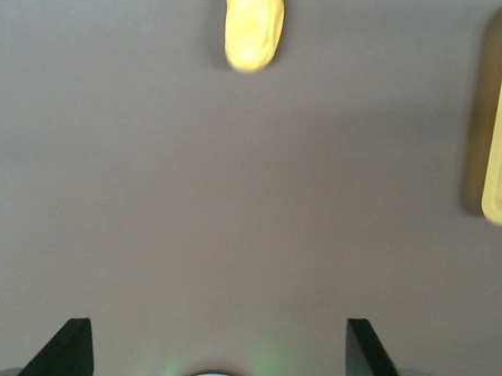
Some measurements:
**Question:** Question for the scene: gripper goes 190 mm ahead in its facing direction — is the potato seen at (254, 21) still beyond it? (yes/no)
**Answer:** Yes

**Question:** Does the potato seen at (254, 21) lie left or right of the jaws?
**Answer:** Right

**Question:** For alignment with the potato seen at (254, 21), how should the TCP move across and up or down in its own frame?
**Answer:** Right: 17 mm / up: 196 mm

